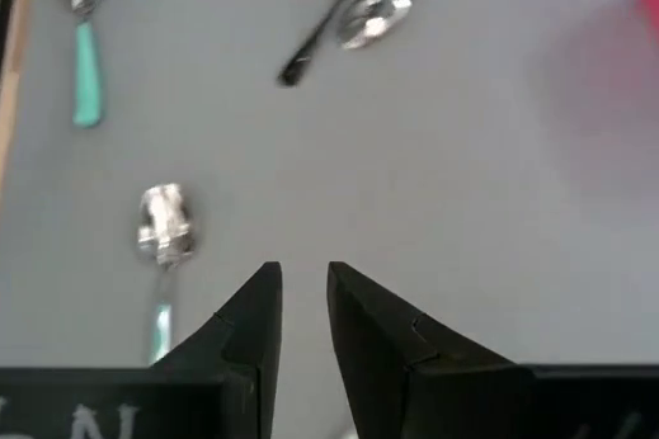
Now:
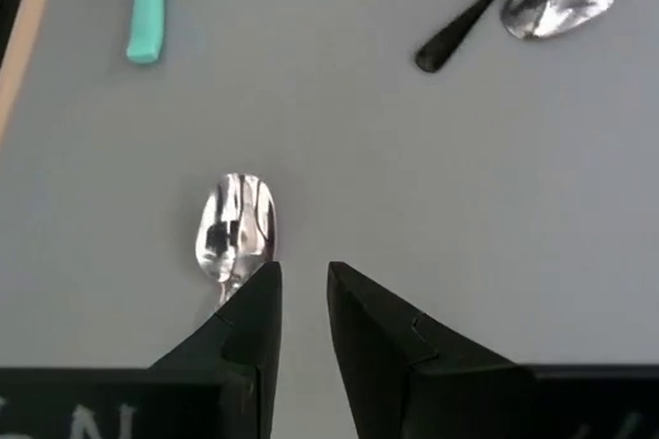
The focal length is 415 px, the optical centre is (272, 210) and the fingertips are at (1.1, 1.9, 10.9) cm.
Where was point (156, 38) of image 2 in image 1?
[96, 103]
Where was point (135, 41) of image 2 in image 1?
[80, 110]
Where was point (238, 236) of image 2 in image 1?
[165, 225]
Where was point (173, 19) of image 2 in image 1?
[110, 88]
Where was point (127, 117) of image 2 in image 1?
[83, 166]
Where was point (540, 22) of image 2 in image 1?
[362, 34]
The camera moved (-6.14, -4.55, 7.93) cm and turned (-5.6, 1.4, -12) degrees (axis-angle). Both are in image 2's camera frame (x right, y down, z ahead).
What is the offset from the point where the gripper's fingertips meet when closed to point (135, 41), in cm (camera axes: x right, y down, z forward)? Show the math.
In image 1: (80, 110)
Lens distortion: small
Corrected for the turn = (80, 110) rotated by (5.6, -1.4, 12) degrees = (91, 24)
Disparity in x = 91 - 135 = -44 px
Pixels from centre = 91 - 272 = -181 px
Depth = (focal length × move right - pixels from centre × move ahead) / disparity = (415 × (-6.14) - (-181) × 7.93) / (-44) = (-2548.1 - (-1435.33)) / (-44) = -1112.77 / (-44) = 25.3 cm
Right of the camera ≈ -8.4 cm
Down from the camera ≈ -10.4 cm
Offset = (right, down, depth) - fingertips = (-8.4, -10.4, 25.3) - (1.1, 1.9, 10.9) = (-9.5, -12.3, 14.4) cm
Between the fingers? no
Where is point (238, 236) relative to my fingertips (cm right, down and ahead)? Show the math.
In image 1: (165, 225)
Lens distortion: small
Corrected for the turn = (165, 225) rotated by (5.6, -1.4, 12) degrees = (157, 161)
Disparity in x = 157 - 238 = -81 px
Pixels from centre = 157 - 272 = -115 px
Depth = (focal length × move right - pixels from centre × move ahead) / disparity = (415 × (-6.14) - (-115) × 7.93) / (-81) = (-2548.1 - (-911.95)) / (-81) = -1636.15 / (-81) = 20.2 cm
Right of the camera = (x - centre x) × depth / focal length = (238 - 272) × 20.2 / 415 = -1.7 cm
Down from the camera = (y - centre y) × depth / focal length = (236 - 210) × 20.2 / 415 = 1.3 cm
Offset = (right, down, depth) - fingertips = (-1.7, 1.3, 20.2) - (1.1, 1.9, 10.9) = (-2.8, -0.6, 9.3) cm
Between the fingers? no
